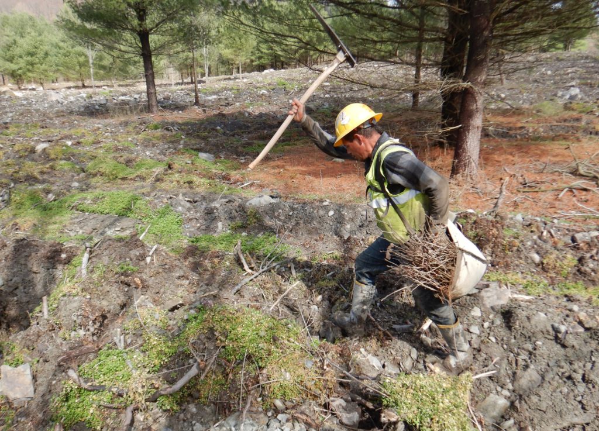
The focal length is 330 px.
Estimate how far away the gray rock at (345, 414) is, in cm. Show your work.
Edge pixels: (331, 409), (361, 409)
True span ~ 20.9 cm
Apparent span = 361 - 331 = 30 px
Depth = focal length * true span / apparent span = 330 * 20.9 / 30 = 229.9 cm
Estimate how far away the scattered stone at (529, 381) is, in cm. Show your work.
Edge pixels: (513, 391), (538, 373)
True span ~ 22.1 cm
Apparent span = sqrt((538 - 513)**2 + (391 - 373)**2) = 31 px
Depth = focal length * true span / apparent span = 330 * 22.1 / 31 = 235.3 cm
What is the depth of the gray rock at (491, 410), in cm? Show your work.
Edge pixels: (484, 420), (507, 399)
True span ~ 21.7 cm
Apparent span = sqrt((507 - 484)**2 + (420 - 399)**2) = 31 px
Depth = focal length * true span / apparent span = 330 * 21.7 / 31 = 231.0 cm
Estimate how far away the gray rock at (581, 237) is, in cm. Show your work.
Edge pixels: (571, 240), (589, 235)
True span ~ 21.3 cm
Apparent span = sqrt((589 - 571)**2 + (240 - 235)**2) = 19 px
Depth = focal length * true span / apparent span = 330 * 21.3 / 19 = 369.9 cm
